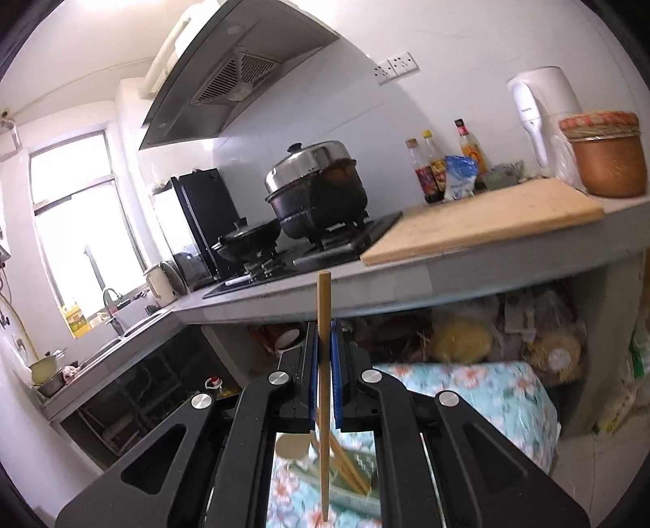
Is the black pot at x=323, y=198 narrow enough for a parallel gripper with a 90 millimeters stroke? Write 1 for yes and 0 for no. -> 0
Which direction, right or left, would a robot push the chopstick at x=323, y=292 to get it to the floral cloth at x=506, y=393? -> right
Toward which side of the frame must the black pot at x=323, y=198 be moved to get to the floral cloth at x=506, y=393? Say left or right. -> right
